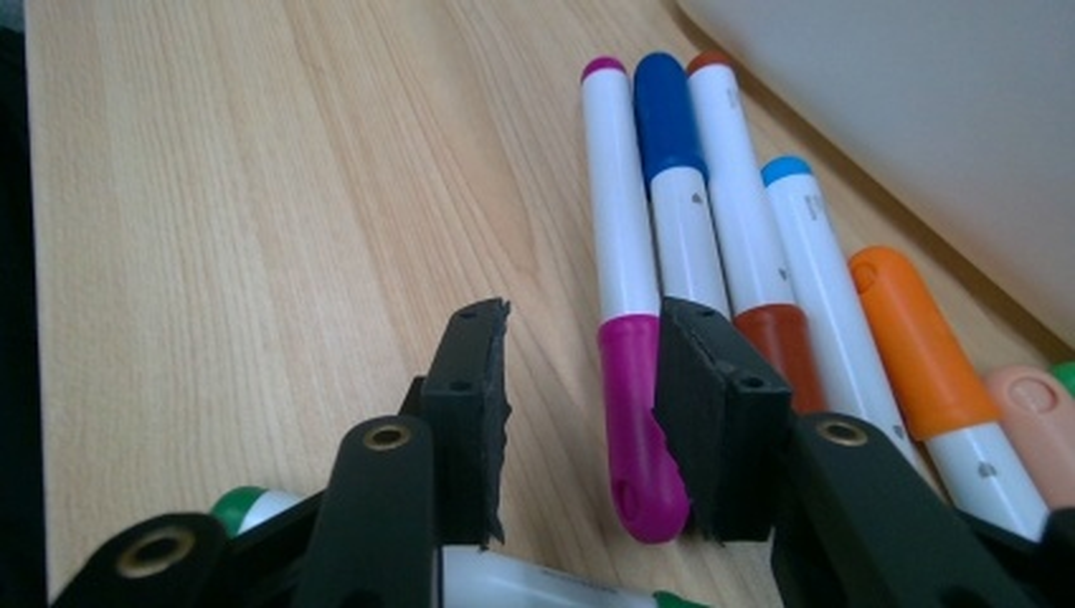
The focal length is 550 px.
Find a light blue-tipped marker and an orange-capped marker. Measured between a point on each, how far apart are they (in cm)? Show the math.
Light blue-tipped marker: at (822, 292), depth ≈ 13.1 cm
Orange-capped marker: at (931, 368), depth ≈ 12.2 cm
Offset in the image plane ≈ 2.6 cm
Depth offset = 13.1 − 12.2 = 0.9 cm
Straight-line distance = √(offset in the image plane² + depth offset²) = √(2.6² + 0.9²) = 2.8 cm
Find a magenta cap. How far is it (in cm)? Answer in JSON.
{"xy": [630, 330], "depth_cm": 12.4}
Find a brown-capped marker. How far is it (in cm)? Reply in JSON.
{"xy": [746, 239], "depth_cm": 13.7}
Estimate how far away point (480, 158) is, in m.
0.164
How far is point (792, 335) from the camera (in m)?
0.123
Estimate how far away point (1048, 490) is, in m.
0.115
